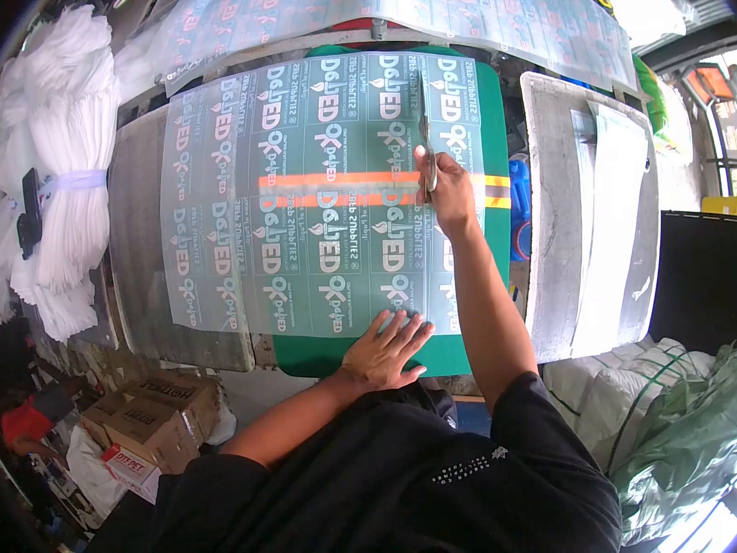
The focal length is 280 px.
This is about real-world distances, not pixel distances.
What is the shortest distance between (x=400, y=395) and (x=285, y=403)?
0.811 feet

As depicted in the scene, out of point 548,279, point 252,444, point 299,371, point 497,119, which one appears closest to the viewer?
point 252,444

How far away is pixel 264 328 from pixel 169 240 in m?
0.259

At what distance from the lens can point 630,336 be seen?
0.442 m

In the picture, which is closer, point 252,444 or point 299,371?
point 252,444

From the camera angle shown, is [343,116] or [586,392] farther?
[586,392]

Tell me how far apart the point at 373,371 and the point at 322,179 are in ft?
1.004

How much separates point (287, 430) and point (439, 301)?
11.75 inches

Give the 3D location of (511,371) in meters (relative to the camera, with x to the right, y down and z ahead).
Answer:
(0.168, 0.114, 0.292)

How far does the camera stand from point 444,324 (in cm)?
44.9

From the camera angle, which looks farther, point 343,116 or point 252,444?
point 343,116

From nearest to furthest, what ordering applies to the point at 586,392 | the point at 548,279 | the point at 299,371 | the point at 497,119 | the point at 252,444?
the point at 252,444
the point at 497,119
the point at 548,279
the point at 299,371
the point at 586,392

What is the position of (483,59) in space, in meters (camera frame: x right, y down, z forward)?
(0.459, -0.899, 0.840)

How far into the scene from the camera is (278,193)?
420mm

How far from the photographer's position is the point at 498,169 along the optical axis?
1.308 feet

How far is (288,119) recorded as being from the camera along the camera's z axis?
1.295ft

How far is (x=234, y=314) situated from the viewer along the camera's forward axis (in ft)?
1.523

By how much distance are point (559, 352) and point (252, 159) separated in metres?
0.668

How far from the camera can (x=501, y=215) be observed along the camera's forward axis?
415 millimetres

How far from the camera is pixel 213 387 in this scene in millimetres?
1396

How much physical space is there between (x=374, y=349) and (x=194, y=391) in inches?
56.68

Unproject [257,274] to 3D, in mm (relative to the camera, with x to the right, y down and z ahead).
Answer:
(-187, -3, 450)

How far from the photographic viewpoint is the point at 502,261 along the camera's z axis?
425 mm
